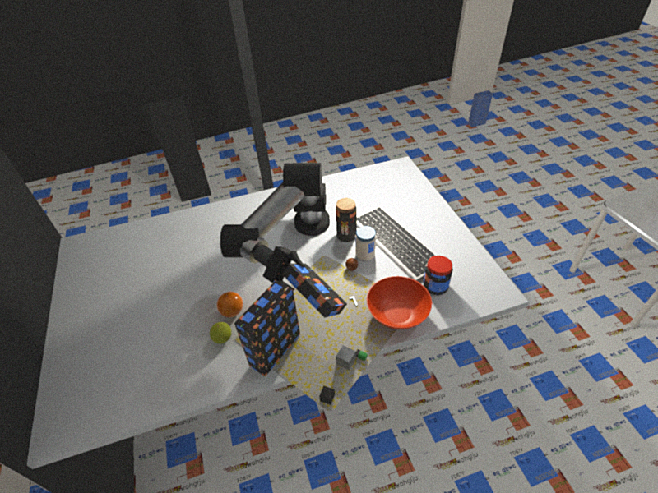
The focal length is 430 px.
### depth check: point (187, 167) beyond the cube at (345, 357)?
yes

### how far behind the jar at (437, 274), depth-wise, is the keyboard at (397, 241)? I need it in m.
~0.21m

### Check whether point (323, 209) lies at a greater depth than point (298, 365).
yes

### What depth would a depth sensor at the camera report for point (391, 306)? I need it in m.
~1.32m

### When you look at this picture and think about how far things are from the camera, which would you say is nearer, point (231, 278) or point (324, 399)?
point (324, 399)

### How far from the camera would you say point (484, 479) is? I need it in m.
~1.63m

